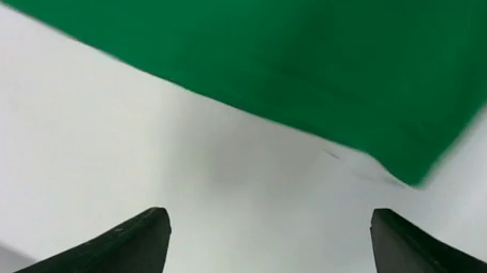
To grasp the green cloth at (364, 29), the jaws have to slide right.
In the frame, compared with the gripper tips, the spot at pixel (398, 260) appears lower.
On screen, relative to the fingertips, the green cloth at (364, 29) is higher.
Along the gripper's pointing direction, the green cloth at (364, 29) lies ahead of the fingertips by 5.5 centimeters.
